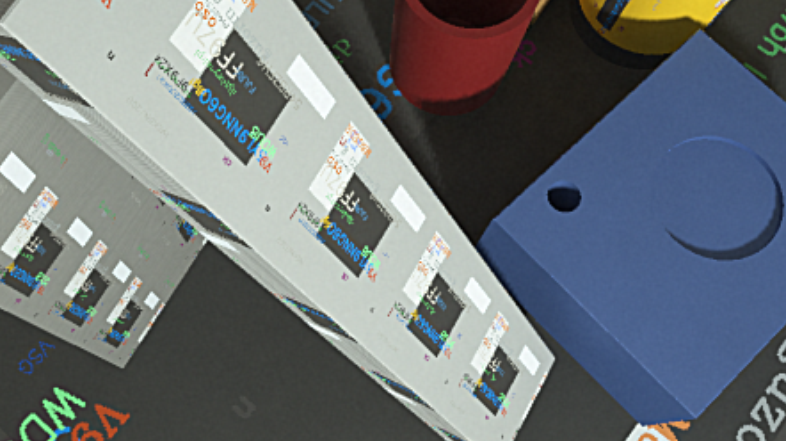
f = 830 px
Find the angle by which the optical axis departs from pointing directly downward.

approximately 17°

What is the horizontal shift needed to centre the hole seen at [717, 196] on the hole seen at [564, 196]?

approximately 2.3 inches

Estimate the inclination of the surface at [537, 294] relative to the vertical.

approximately 0°

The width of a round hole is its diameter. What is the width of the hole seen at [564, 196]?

approximately 0.5 inches

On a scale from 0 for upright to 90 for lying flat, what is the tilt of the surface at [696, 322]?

approximately 90°

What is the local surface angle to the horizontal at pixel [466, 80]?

approximately 89°

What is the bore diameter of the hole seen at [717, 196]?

approximately 2.0 inches

